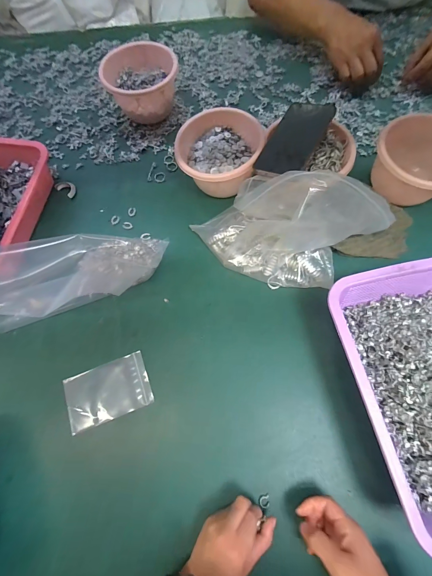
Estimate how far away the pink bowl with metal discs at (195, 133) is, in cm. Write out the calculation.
Opposite edges: (174, 142), (265, 142)
Real size ≈ 16.5 cm
Apparent size = 265 - 174 = 91 px
Focal length ≈ 260 px
Distance from the camera = focal length × real size / apparent size = 260 × 16.5 / 91 = 47.1 cm
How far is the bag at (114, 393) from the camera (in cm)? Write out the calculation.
Opposite edges: (66, 409), (148, 376)
Real size ≈ 13.0 cm
Apparent size = √((148 - 66)² + (409 - 376)²) = 88 px
Distance from the camera = focal length × real size / apparent size = 260 × 13.0 / 88 = 38.4 cm
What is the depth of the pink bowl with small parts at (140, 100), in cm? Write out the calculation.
Opposite edges: (138, 41), (138, 123)
Real size ≈ 16.9 cm
Apparent size = 123 - 41 = 82 px
Distance from the camera = focal length × real size / apparent size = 260 × 16.9 / 82 = 53.6 cm
